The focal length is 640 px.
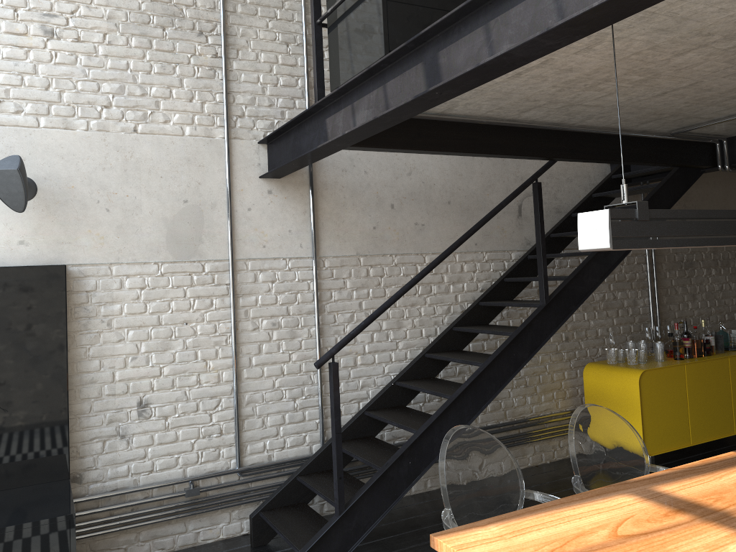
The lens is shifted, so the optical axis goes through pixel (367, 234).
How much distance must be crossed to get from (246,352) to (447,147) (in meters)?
1.81

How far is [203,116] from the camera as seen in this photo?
4.07m

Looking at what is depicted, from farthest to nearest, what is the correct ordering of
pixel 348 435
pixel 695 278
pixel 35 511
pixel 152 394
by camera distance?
1. pixel 695 278
2. pixel 348 435
3. pixel 152 394
4. pixel 35 511

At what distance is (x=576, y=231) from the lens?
5.17 m

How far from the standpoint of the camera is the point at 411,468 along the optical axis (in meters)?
3.52

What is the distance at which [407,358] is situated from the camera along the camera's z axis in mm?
4616

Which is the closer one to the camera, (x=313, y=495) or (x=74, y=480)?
(x=74, y=480)

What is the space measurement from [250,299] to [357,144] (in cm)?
135

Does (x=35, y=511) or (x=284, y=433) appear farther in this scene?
(x=284, y=433)

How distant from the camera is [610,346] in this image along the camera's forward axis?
5.25 metres

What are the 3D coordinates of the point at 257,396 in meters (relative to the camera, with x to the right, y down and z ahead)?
(-0.71, 1.04, 4.08)

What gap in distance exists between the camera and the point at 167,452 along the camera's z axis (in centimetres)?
380

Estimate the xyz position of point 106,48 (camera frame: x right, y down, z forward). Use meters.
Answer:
(-1.57, -1.12, 3.83)

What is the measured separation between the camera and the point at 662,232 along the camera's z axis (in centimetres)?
194

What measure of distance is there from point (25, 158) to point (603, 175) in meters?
4.54

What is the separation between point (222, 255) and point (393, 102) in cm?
181

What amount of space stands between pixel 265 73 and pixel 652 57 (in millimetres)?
2463

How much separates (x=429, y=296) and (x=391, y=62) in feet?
7.80

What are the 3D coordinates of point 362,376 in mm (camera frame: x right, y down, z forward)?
(-38, 987, 4434)

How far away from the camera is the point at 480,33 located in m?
2.20

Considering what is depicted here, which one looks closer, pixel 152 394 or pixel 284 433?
pixel 152 394

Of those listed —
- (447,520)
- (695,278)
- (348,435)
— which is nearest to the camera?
(447,520)

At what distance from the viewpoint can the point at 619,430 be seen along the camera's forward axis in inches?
113
